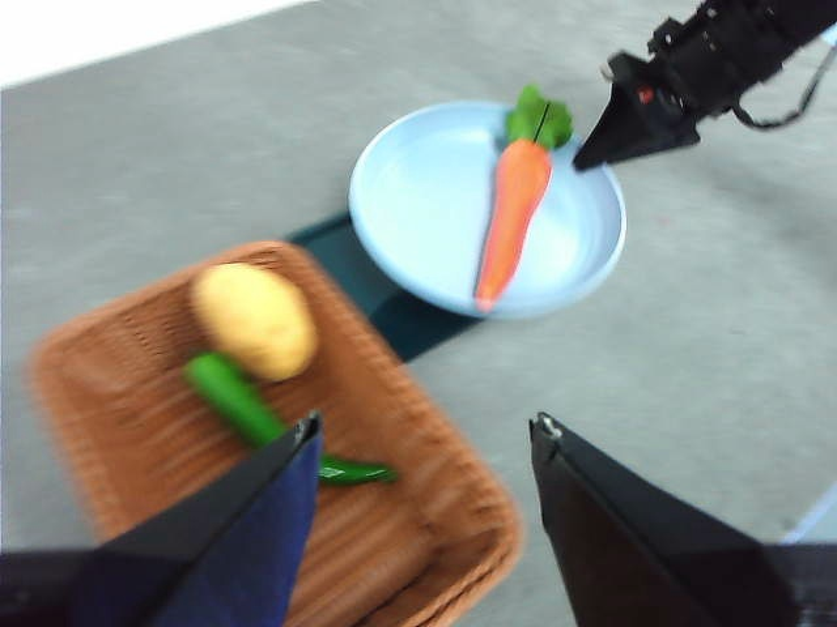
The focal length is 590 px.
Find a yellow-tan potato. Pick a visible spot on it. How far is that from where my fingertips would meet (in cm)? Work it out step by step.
Where the fingertips would meet: at (432, 456), depth ≈ 12.3 cm
Yellow-tan potato: at (254, 314), depth ≈ 40.3 cm
Ahead = object depth − fingertip depth = 40.3 − 12.3 = 28.0 cm
Right of the fingertips ≈ -11.9 cm
Down from the fingertips ≈ -3.0 cm
Distance = √(ahead² + right² + down²) = √(28.0² + (-11.9)² + (-3.0)²) = 30.6 cm
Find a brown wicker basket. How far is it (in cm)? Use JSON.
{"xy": [408, 551], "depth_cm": 37.9}
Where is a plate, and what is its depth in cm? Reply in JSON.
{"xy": [423, 179], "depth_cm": 57.6}
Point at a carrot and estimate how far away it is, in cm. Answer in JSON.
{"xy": [539, 127], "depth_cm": 56.0}
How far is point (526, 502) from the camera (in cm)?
41.1
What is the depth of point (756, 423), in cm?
46.3
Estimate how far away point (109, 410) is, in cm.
40.9
